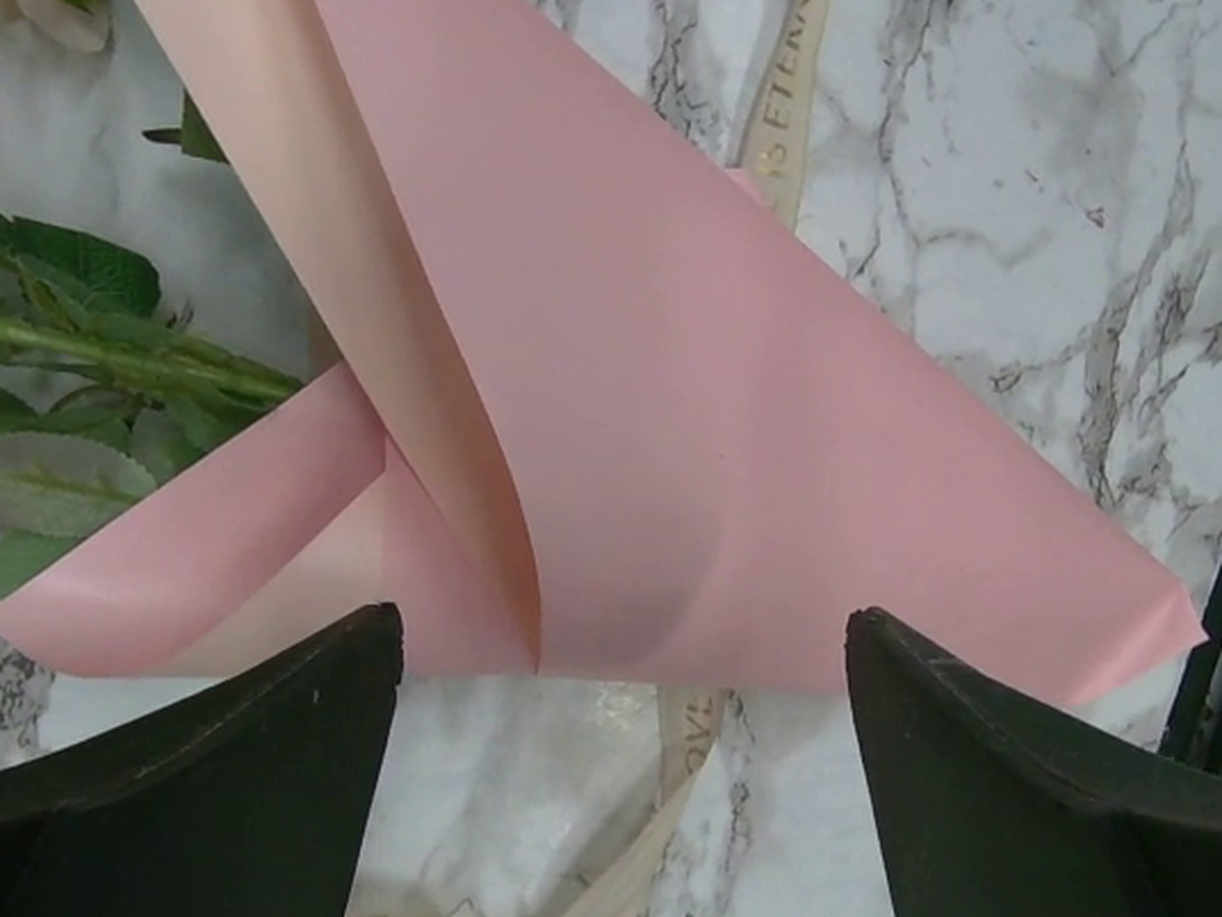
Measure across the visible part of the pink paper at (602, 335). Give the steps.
Physical size ≈ 12.9 cm
Edge pixels: (593, 676), (610, 79)
Size in the image = sqrt((610 - 593)^2 + (676 - 79)^2) = 597 px
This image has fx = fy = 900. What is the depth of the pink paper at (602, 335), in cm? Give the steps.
Distance = focal length * physical size / size in the image = 900 * 12.9 / 597 = 19.4 cm
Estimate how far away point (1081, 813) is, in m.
0.069
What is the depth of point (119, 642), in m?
0.183
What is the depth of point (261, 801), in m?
0.099
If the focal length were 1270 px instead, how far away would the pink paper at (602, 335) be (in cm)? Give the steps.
Distance = focal length * physical size / size in the image = 1270 * 12.9 / 597 = 27.4 cm
